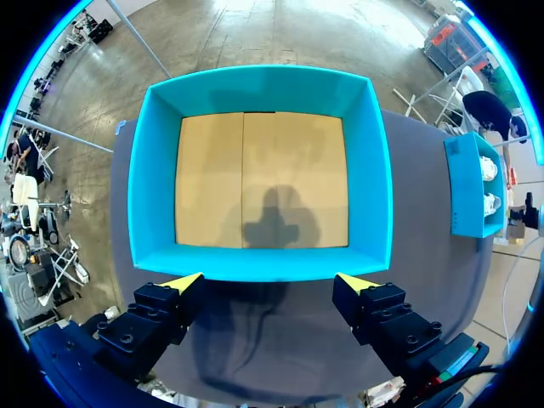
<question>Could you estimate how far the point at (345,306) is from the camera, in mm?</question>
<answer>86 mm</answer>
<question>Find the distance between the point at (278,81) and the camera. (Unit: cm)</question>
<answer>23.7 cm</answer>
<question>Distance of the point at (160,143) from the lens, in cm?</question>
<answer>27.1 cm</answer>
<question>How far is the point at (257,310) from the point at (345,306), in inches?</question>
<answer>12.3 in</answer>
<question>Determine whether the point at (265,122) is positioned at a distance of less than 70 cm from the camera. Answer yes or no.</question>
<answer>yes</answer>
